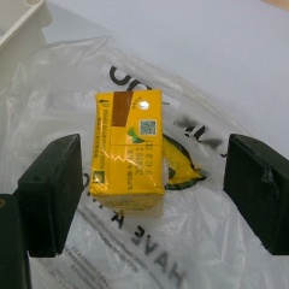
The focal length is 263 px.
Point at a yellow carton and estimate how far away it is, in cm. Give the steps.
Pixel: (128, 154)
Endpoints: (93, 146), (165, 151)
Size in pixels = sqrt((165 - 93)^2 + (151 - 146)^2) = 72 px
Actual size: about 4.0 cm
Depth = focal length * actual size / size in pixels = 263 * 4.0 / 72 = 14.6 cm
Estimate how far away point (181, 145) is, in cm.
24.8
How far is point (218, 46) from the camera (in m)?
0.297
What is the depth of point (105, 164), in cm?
14.3
